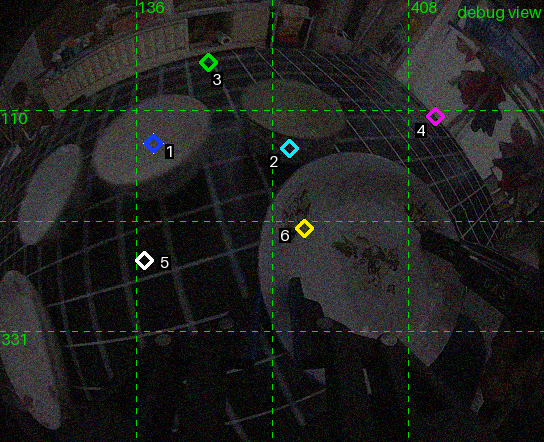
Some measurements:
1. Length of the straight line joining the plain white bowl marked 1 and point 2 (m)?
0.14 meters.
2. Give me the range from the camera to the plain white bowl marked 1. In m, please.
0.18 meters.
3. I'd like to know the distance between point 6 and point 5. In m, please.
0.14 meters.
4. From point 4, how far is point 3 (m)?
0.54 meters.
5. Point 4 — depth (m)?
0.35 meters.
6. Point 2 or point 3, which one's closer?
Point 2.
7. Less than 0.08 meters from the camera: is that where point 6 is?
No.
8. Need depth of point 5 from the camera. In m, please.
0.16 meters.
